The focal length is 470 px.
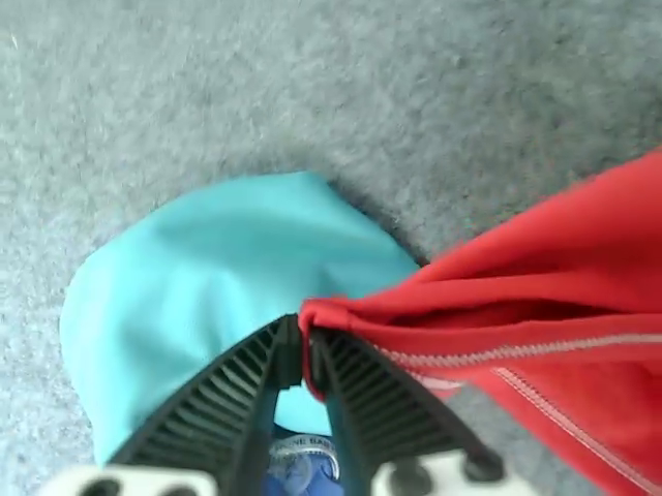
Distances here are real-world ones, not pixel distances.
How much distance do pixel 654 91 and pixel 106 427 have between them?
0.262m

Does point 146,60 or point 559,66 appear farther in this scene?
point 146,60

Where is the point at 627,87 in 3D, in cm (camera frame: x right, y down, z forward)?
(13.0, -7.1, 20.4)

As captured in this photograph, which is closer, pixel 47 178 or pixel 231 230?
pixel 231 230

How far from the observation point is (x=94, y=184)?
0.274 m

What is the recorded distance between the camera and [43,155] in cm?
28.2

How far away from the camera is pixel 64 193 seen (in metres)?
0.279

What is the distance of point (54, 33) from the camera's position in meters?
0.276

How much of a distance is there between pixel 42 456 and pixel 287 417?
8.35 inches

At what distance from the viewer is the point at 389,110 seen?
9.05 inches

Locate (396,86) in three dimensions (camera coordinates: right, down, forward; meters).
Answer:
(0.033, -0.079, 0.229)

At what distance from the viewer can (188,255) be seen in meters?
0.186

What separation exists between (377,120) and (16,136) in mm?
222

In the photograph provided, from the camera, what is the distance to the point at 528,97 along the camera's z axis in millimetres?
214

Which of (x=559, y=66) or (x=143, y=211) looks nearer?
(x=559, y=66)

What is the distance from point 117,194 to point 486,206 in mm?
203

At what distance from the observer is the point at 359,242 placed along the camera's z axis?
0.209 m
